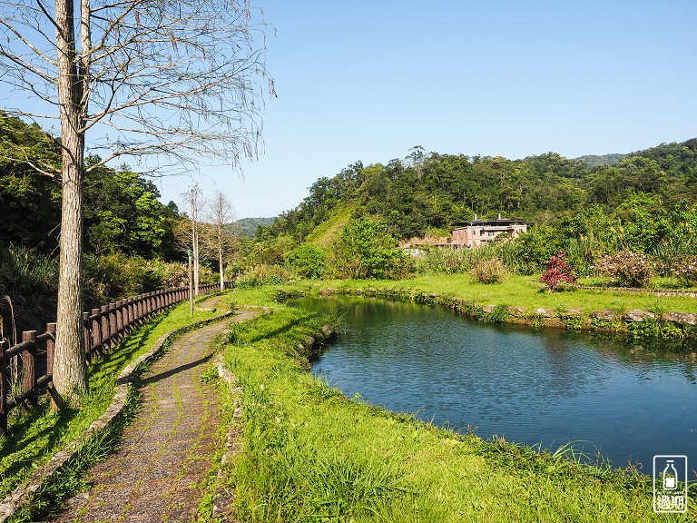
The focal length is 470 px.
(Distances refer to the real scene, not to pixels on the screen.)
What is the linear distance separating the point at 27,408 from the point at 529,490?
264 inches

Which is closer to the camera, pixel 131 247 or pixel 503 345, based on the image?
pixel 503 345

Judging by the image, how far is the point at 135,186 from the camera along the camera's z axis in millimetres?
41938

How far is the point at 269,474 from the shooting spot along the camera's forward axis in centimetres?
451

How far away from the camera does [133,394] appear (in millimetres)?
7277

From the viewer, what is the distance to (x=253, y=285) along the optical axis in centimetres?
3716

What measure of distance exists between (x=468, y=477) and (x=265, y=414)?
8.98 ft

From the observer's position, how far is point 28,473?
4684mm

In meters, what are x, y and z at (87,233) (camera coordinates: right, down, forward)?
(-17.71, -1.88, 31.77)

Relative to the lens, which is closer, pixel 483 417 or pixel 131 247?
pixel 483 417

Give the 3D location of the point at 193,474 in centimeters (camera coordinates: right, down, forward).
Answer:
(-156, 215, 472)

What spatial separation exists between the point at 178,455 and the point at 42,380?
3215mm

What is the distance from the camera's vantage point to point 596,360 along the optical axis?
1304 centimetres

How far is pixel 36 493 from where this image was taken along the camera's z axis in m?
4.10

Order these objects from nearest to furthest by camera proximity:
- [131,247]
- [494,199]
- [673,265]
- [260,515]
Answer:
[260,515], [673,265], [131,247], [494,199]

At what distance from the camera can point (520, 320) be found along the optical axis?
19.1 m

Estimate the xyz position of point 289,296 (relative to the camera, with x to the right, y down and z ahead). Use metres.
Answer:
(-4.03, 2.41, 32.22)

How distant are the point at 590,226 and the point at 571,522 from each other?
109 feet

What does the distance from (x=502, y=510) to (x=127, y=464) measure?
12.5ft

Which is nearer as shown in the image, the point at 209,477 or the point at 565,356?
the point at 209,477

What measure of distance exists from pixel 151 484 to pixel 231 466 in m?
0.77

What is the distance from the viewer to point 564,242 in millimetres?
30094

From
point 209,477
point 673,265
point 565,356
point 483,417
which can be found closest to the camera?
point 209,477
